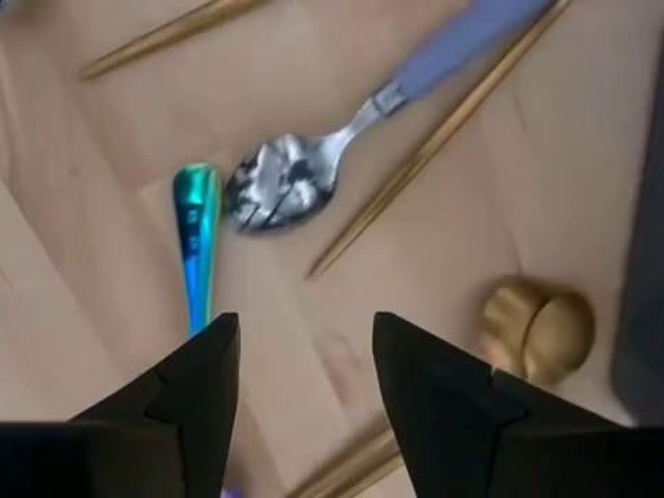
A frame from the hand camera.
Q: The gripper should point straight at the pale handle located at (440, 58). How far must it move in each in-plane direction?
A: Jog 48 millimetres right and 64 millimetres up.
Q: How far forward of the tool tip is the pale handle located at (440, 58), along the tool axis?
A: Approximately 71 millimetres.
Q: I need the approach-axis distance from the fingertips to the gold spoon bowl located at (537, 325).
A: I'd say 61 millimetres.
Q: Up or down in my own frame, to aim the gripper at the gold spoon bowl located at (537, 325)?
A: It's down in the gripper's frame.
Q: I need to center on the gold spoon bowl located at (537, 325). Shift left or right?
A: Right!
